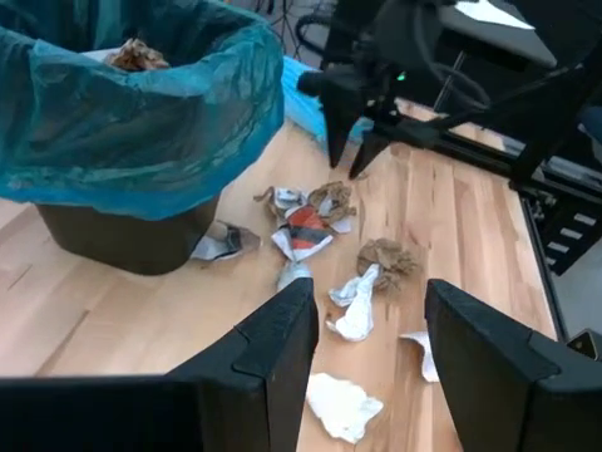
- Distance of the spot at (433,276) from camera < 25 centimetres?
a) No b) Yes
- a) No
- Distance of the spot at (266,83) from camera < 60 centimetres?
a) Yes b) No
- a) Yes
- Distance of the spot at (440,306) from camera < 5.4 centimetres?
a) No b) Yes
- a) No
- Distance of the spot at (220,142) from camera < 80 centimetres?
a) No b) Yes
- b) Yes
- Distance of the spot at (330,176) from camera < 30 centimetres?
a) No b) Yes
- a) No
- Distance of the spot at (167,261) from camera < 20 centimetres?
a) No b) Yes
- a) No
